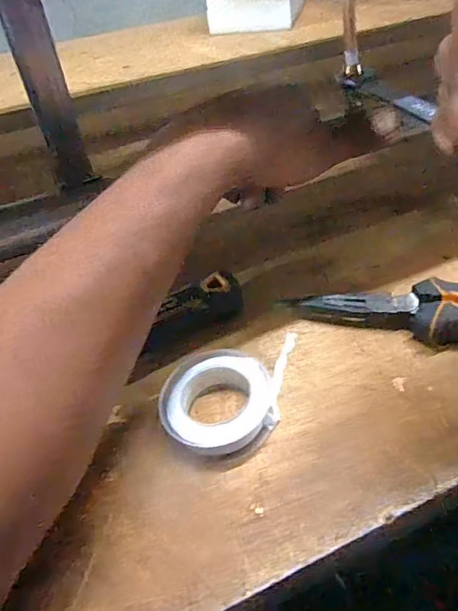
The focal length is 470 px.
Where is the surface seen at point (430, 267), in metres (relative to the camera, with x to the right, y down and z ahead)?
(0.156, -0.030, 0.356)

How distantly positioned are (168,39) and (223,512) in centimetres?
103.9

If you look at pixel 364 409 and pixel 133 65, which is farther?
pixel 133 65

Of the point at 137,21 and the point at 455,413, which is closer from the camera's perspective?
the point at 455,413

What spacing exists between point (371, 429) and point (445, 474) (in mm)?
41

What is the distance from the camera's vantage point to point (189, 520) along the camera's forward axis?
0.245 metres

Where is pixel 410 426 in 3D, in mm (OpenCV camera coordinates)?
(98, 65, 259)

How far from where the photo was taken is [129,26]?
1.157 metres

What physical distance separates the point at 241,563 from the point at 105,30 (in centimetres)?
124.5

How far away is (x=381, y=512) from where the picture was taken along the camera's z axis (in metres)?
0.232

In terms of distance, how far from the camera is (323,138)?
0.331m

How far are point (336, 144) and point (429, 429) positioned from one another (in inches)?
7.80

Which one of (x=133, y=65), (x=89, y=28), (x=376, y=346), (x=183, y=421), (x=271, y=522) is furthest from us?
(x=89, y=28)

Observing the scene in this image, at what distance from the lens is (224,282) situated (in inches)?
13.02

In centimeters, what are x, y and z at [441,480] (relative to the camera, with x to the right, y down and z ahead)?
(10.4, 8.4, 23.6)

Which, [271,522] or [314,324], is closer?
[271,522]

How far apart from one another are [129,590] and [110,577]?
0.011 metres

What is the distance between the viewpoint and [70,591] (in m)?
0.232

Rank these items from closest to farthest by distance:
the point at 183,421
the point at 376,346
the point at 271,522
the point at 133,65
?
the point at 271,522 < the point at 183,421 < the point at 376,346 < the point at 133,65

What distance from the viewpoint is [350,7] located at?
0.274 m

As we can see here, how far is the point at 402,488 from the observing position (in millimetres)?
237

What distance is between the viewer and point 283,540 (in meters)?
0.231

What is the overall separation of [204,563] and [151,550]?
0.085 feet
